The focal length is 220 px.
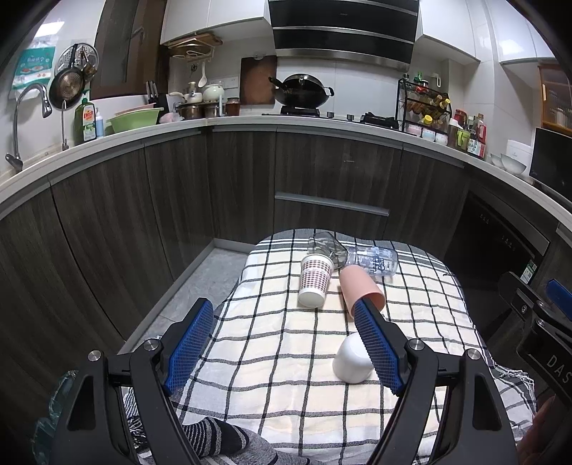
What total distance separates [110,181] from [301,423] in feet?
2.574

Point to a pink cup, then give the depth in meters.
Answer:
(359, 290), 0.371 meters

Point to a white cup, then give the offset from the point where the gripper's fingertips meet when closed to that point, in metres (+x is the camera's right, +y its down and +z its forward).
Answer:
(352, 361), offset (0.094, 0.127, 0.128)

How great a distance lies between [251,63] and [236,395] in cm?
175.2

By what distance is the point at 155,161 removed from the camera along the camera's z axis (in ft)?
2.316

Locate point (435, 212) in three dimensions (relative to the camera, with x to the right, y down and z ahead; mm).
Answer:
(773, -158, 920)

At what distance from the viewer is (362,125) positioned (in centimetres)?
80.3

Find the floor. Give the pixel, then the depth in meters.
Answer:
(200,283), 1.128 meters

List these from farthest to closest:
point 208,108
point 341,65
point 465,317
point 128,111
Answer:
1. point 208,108
2. point 341,65
3. point 128,111
4. point 465,317

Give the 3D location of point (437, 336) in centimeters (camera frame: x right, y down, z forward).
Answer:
(31.2, 19.0, 33.5)

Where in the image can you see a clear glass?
[326,244]

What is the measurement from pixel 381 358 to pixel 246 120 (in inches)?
41.75

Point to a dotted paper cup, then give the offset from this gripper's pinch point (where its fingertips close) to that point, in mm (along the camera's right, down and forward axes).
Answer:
[315, 280], offset (59, 35, 274)

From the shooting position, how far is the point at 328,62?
1.081 meters

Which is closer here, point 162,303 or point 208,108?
point 162,303

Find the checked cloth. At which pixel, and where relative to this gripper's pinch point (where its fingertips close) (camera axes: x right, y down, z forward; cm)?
(286, 343), offset (0.5, 13.4, 21.1)

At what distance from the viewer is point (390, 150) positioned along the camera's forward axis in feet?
2.761

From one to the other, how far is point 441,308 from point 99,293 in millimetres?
994

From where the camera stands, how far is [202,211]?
1.144 meters

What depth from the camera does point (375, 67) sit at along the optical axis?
40.01 inches

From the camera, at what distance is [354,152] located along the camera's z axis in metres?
0.895

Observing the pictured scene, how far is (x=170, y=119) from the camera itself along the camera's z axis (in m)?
1.062

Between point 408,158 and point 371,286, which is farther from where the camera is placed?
point 408,158
